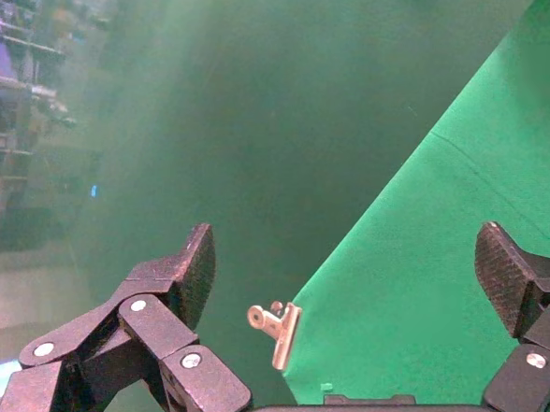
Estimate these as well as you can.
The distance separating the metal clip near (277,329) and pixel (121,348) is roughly 36 cm.
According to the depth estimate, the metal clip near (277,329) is 44 cm from the camera.
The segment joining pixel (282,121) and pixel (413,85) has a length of 17 cm.
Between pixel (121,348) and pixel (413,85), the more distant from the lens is pixel (413,85).
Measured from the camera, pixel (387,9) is 36 cm away.
